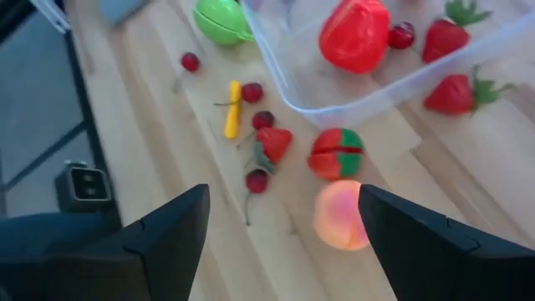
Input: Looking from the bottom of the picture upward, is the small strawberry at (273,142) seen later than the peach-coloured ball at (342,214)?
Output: Yes
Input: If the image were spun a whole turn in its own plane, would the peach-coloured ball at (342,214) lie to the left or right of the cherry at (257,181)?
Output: Right
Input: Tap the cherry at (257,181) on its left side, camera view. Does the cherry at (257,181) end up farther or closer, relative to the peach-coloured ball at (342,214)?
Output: Closer
